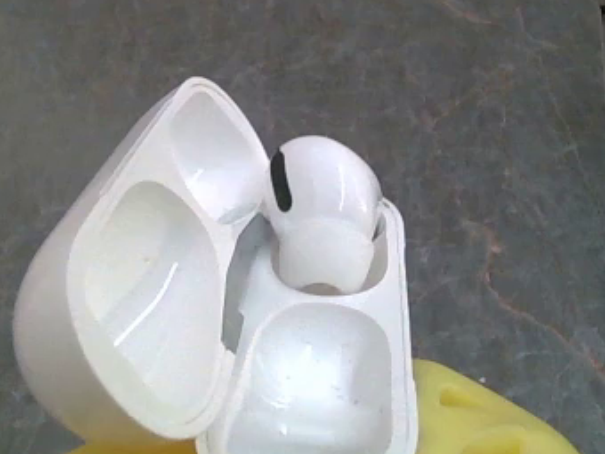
How far back from the lens is point x=422, y=205 (mm)? A rough figure will do. Say it as you would aloud. -> four hundred ninety-six millimetres
Looking at this photo, what's the depth of point x=153, y=264 (mm)? A rough figure will do. Say it as you would aloud. -> seventy-one millimetres
Range to point x=335, y=72 (mm)? A rough figure will do. Say it as you would aloud. -> six hundred fourteen millimetres
Give an estimate of the distance between point x=522, y=32 and point x=379, y=314. Use mm. A rough figure will do. Say it as you would aloud. -> six hundred nine millimetres
nearer the camera? point x=301, y=98 or point x=379, y=314 -> point x=379, y=314
Range to point x=522, y=32 (mm)? A rough figure will do. Say it as you would aloud. -> six hundred twenty-seven millimetres
please estimate depth for point x=545, y=376
Use mm. A rough figure will do. Say it as you would aloud. -> four hundred millimetres
